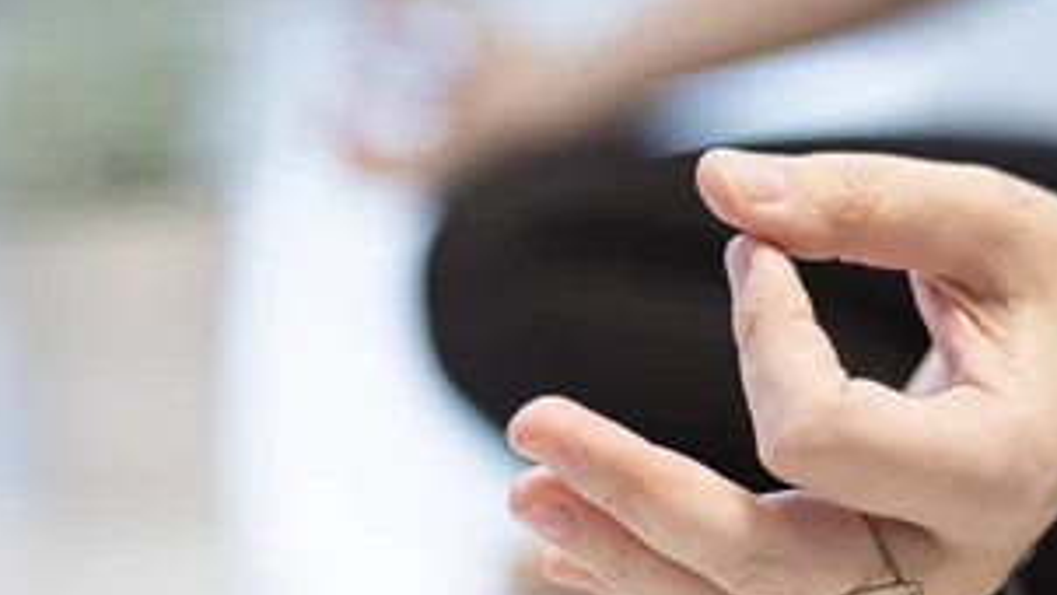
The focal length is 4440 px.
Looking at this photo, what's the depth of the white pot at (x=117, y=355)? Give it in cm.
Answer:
231.7 centimetres
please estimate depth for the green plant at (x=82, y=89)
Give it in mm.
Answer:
2314 millimetres
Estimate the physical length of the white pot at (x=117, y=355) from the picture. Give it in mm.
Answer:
161 millimetres
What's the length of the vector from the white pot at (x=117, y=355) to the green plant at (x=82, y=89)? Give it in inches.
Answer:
5.5 inches
